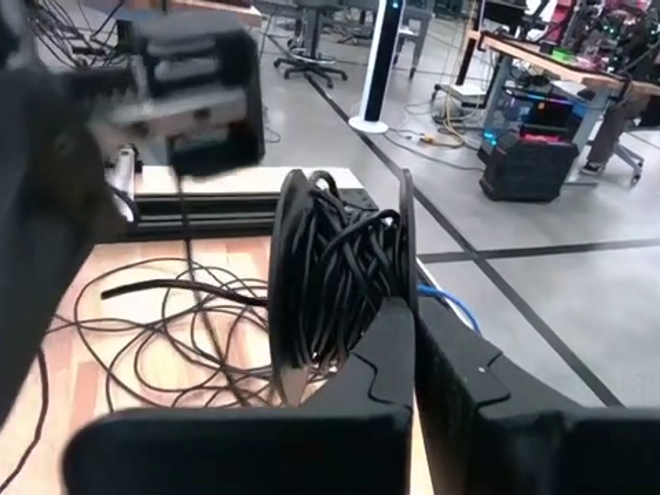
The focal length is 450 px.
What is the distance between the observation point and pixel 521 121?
2.87 metres

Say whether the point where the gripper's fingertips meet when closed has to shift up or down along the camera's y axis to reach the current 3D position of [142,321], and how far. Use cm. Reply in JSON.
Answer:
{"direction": "down", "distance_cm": 4.7}

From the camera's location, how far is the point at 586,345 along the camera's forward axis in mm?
1665

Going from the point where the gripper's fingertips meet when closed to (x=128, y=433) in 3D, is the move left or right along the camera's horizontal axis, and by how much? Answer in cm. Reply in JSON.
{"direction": "left", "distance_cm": 3.5}

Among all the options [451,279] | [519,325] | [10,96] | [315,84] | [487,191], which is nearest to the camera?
[10,96]

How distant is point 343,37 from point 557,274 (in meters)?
4.08

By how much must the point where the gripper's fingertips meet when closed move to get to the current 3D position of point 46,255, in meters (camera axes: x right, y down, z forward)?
(-0.095, -0.016, 0.016)

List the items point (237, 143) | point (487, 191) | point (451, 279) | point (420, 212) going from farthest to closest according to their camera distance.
1. point (487, 191)
2. point (420, 212)
3. point (451, 279)
4. point (237, 143)

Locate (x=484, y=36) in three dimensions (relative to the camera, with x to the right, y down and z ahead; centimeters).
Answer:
(113.6, -154.7, 313.5)

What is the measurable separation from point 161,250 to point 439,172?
259.3cm

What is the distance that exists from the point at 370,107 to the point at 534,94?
3.810 feet

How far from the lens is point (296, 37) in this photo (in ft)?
14.01

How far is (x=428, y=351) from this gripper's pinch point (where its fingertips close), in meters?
0.03

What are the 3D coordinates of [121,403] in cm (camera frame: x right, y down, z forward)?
(-15.2, 11.5, 33.9)

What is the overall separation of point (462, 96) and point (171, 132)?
3.91 m

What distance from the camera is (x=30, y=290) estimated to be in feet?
0.37

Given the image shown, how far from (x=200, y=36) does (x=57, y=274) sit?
8.0cm

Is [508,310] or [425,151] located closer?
[508,310]

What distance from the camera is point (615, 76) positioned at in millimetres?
2592

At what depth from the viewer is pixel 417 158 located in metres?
3.02

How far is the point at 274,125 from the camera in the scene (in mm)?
3109

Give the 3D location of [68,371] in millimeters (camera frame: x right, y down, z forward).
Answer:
(-199, 95, 356)

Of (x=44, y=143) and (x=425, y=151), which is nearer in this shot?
(x=44, y=143)

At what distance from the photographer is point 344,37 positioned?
5.09 m

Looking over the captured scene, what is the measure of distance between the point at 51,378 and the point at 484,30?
11.845 ft

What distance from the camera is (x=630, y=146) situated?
4.05 meters

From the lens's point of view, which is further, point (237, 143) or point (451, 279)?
point (451, 279)
